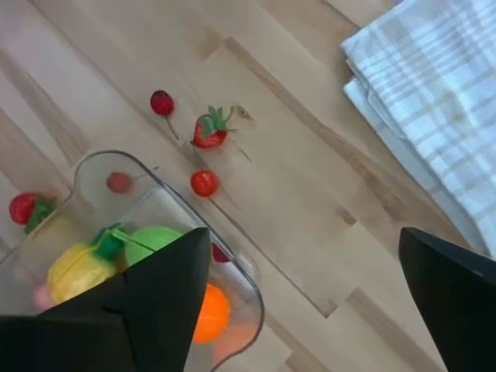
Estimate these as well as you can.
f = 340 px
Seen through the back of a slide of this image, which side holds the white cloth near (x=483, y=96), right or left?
left
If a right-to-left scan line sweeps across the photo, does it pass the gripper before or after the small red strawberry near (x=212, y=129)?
before
